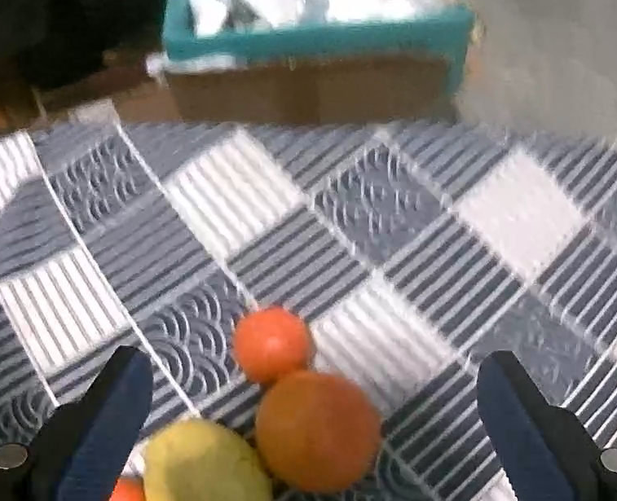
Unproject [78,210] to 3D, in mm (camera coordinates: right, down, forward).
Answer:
(-171, -28, 346)

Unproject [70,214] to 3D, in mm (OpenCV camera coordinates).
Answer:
(-177, -25, 344)

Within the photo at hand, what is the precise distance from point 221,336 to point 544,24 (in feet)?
3.822

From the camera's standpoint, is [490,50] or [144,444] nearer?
[144,444]

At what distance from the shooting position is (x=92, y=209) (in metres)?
0.348

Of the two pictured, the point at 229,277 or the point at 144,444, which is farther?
the point at 229,277

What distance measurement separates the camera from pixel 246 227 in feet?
1.127

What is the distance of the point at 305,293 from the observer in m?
0.323

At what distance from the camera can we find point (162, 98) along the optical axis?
742mm

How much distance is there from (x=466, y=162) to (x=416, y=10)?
0.259 meters

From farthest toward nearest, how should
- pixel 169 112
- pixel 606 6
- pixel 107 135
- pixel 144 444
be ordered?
pixel 606 6 > pixel 169 112 > pixel 107 135 > pixel 144 444

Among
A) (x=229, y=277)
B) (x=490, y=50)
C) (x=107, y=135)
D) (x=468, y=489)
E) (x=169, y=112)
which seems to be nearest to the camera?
(x=468, y=489)

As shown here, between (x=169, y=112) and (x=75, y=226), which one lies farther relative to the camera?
(x=169, y=112)

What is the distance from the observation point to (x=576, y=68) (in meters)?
0.975

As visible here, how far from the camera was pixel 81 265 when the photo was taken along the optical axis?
1.076ft

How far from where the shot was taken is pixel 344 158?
13.70 inches

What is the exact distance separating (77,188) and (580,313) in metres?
0.373

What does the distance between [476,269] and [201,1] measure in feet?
1.563

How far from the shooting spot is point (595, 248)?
0.318 meters

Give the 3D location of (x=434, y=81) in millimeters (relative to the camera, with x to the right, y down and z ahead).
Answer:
(150, -200, 560)

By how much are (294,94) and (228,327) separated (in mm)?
338

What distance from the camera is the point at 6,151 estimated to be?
14.41 inches

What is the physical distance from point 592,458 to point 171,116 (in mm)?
783
